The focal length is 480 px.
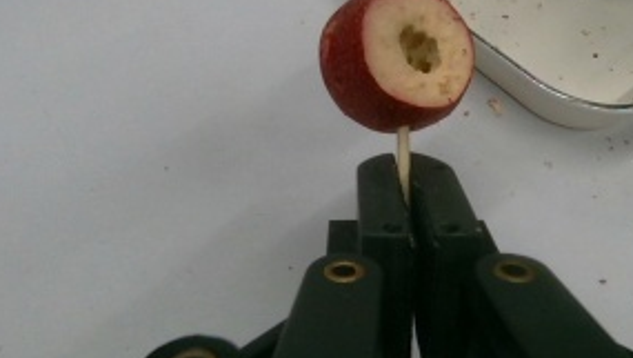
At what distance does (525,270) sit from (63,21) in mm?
191

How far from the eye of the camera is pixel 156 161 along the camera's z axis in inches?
6.01

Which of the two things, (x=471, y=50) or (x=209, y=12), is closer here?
(x=471, y=50)

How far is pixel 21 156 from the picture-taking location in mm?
156

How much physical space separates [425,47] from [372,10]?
1.2cm

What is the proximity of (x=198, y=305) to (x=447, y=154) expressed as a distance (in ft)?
0.28

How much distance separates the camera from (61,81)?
172 millimetres

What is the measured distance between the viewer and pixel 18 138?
159 mm

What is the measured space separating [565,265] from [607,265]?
1.2 cm

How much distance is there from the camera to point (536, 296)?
0.06m

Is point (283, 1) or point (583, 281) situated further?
point (283, 1)

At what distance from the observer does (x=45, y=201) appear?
146mm

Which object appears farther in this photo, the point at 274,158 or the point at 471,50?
the point at 274,158

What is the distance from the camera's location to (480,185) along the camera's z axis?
144 mm

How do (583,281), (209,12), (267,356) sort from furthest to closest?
(209,12) → (583,281) → (267,356)

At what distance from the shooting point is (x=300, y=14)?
0.19 metres

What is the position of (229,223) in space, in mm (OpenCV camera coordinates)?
(-24, 13, 140)

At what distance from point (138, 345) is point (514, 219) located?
10.7cm

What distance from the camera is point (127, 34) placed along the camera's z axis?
0.18m

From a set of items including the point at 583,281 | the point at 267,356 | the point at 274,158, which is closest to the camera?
the point at 267,356

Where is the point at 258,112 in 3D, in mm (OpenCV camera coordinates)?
(-19, -22, 162)

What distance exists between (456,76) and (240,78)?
0.10 m

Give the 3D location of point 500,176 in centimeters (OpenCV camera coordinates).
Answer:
(5.7, -0.1, 14.5)
